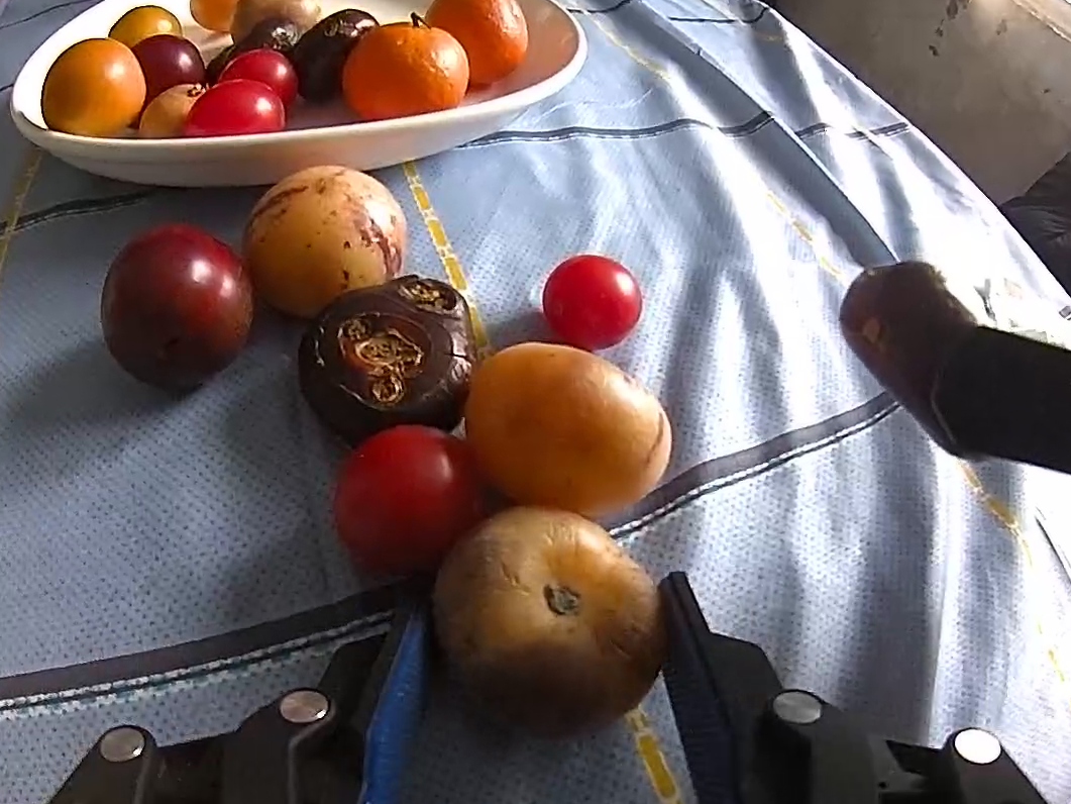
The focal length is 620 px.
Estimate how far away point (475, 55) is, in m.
0.211
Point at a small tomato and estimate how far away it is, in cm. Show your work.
Location: (594, 300)
Opposite edges: (543, 288), (641, 317)
Size in the image = sqrt((641 - 543)^2 + (317 - 288)^2) = 102 px
Real size ≈ 2.8 cm
Depth = focal length * real size / size in the image = 620 * 2.8 / 102 = 17.0 cm
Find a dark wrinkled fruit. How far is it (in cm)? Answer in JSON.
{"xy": [387, 359], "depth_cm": 13.5}
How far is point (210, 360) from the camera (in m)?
0.130
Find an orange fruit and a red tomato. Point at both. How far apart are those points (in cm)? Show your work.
Orange fruit: pixel (568, 429), depth ≈ 11.6 cm
Red tomato: pixel (407, 495), depth ≈ 11.3 cm
Difference in the image plane ≈ 3.2 cm
Depth difference = 11.6 - 11.3 = 0.3 cm
Distance = sqrt(difference in the image plane^2 + depth difference^2) = sqrt(3.2^2 + 0.3^2) = 3.2 cm
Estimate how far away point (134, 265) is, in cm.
11.6
